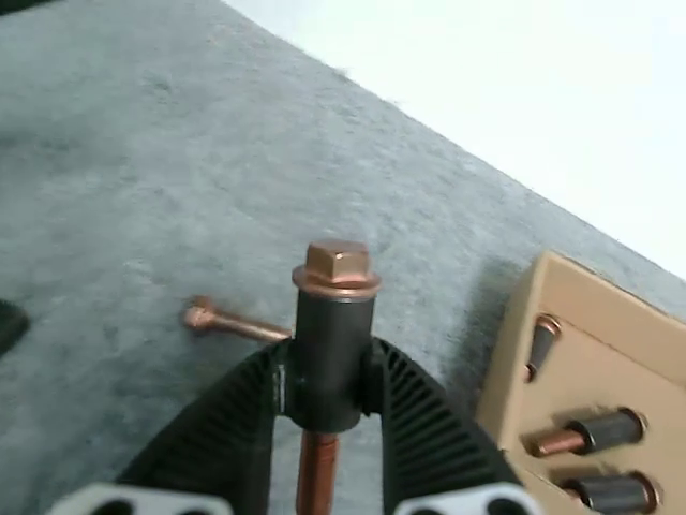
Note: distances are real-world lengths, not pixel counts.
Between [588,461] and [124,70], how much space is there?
381mm

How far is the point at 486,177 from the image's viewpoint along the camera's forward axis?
0.423 meters

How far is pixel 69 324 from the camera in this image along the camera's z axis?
20.4 cm

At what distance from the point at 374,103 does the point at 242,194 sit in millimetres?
204

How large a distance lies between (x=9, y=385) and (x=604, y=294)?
303mm

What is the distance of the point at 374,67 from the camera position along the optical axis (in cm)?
45.1

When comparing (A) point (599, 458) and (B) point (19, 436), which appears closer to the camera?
(B) point (19, 436)

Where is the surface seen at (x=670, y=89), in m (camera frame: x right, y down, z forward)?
(0.231, -0.124, 0.354)

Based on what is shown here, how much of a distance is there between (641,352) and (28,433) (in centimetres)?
32.5

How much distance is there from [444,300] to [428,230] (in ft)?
0.213

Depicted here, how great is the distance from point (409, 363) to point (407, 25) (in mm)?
381

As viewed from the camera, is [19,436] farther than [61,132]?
No

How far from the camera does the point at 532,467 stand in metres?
0.231

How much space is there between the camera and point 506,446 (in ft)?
0.612

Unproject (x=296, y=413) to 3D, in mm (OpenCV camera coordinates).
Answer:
(-14, 38, 119)

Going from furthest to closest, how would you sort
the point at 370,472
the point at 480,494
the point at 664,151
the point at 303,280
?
1. the point at 664,151
2. the point at 370,472
3. the point at 303,280
4. the point at 480,494

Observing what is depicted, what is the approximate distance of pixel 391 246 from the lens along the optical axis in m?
0.313

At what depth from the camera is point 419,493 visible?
0.258 feet

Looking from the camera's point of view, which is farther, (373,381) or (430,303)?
(430,303)

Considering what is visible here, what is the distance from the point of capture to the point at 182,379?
0.669 feet

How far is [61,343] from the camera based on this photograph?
197mm

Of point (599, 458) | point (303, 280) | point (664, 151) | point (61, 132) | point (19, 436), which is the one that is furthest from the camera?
point (664, 151)

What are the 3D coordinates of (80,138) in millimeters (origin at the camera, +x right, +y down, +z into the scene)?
(-159, -69, 282)
